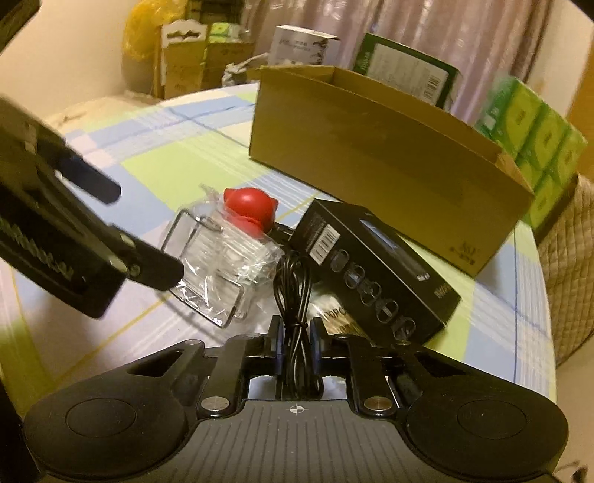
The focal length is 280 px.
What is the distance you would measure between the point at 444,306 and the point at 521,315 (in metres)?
0.222

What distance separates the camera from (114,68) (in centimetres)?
110.2

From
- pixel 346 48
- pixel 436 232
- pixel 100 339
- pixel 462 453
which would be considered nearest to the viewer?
pixel 462 453

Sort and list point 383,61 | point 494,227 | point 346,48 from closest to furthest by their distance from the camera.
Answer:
point 494,227 → point 383,61 → point 346,48

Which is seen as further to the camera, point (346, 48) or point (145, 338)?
point (346, 48)

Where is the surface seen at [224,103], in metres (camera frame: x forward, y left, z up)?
(0.495, 0.150, 0.315)

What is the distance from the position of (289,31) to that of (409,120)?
47.9cm

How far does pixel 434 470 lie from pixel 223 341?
0.518 ft

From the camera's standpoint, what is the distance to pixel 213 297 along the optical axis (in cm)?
16.9

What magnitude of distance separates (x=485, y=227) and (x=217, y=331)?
0.276 metres

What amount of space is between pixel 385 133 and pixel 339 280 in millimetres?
165

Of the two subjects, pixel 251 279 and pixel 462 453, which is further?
pixel 251 279

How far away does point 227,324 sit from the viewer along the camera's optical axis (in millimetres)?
163

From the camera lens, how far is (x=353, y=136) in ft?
0.883

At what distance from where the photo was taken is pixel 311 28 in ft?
4.127

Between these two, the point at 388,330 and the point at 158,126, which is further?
the point at 158,126

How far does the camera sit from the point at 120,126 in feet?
1.176

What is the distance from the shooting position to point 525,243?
407 millimetres

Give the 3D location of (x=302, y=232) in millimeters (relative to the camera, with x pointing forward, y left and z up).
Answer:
(209, -4, 18)

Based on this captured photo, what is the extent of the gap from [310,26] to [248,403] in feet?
6.125

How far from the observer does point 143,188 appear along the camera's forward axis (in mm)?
264

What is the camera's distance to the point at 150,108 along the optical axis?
1.413 feet

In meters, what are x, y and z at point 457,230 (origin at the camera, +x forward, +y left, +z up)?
(0.267, -0.175, 0.029)
